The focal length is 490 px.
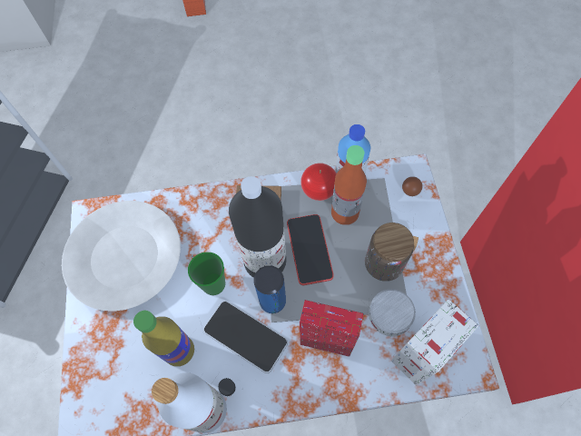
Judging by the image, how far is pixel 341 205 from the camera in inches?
38.08

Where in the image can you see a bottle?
(189, 402)

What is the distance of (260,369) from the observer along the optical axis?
90.7cm

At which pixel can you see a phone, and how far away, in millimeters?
(246, 336), 934 millimeters

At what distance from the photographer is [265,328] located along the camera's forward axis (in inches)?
37.01

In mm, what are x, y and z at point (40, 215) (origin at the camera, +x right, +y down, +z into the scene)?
(-899, -8, 1759)

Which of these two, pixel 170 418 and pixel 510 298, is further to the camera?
pixel 510 298

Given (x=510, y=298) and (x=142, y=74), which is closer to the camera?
(x=510, y=298)

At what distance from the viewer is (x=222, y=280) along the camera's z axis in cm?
93.1

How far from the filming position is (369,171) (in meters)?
1.098

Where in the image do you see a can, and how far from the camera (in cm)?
(391, 312), 91.9 cm

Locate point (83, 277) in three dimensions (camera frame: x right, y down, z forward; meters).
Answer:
(-0.420, 0.120, 0.991)

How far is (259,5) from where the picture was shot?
7.303 ft

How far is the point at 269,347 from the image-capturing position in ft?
3.032

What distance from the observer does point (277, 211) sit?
0.784 m

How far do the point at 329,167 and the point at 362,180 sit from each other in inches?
5.38

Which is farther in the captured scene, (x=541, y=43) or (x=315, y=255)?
(x=541, y=43)

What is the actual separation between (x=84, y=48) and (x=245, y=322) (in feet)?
5.640

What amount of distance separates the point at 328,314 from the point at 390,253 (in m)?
0.183

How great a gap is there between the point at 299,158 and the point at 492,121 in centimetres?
77.7

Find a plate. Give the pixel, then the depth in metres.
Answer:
[121,255], 1.017 metres
